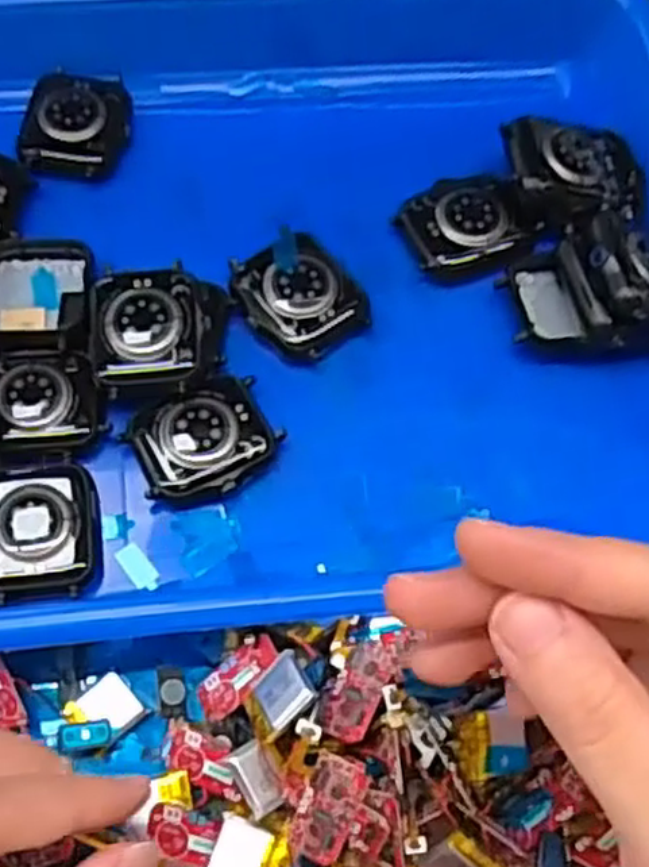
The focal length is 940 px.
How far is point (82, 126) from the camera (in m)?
0.338
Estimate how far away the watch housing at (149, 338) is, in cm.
30.3
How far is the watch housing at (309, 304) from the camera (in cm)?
31.9
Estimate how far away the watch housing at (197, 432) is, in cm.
29.9
